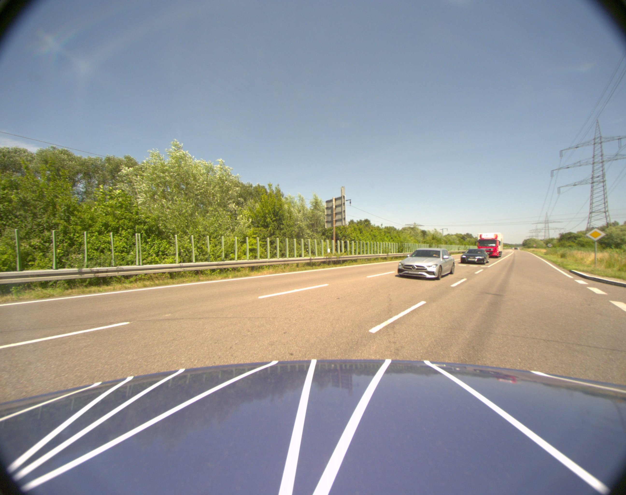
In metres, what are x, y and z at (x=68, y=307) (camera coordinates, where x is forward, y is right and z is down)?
(5.74, -6.41, 1.50)

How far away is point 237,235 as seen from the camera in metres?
14.2

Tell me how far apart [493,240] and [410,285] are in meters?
29.8

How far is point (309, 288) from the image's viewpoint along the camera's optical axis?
8.36 meters

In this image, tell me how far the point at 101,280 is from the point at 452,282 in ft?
45.2

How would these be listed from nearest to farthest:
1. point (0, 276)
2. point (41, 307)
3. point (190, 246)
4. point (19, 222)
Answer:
1. point (41, 307)
2. point (0, 276)
3. point (19, 222)
4. point (190, 246)

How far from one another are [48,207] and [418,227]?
42.4 m

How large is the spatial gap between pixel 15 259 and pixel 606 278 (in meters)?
23.4

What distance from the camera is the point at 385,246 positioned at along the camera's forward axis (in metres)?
23.2

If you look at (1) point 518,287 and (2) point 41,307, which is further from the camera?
(1) point 518,287

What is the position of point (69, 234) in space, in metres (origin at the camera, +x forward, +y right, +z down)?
(8.41, -9.36, -0.60)

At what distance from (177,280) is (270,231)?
689cm

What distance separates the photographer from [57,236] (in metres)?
8.29

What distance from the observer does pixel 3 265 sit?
7104mm

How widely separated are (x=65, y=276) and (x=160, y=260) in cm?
384

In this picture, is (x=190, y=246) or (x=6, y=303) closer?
(x=6, y=303)

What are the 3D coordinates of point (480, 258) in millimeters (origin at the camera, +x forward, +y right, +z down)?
(19369, 14685, 793)

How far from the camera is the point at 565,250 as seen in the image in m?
32.0

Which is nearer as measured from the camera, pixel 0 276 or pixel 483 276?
pixel 0 276

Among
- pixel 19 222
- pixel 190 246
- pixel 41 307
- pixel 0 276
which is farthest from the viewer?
pixel 190 246

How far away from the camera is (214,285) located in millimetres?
8973

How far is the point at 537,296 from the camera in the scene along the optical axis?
7439mm

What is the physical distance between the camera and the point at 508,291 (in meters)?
8.34
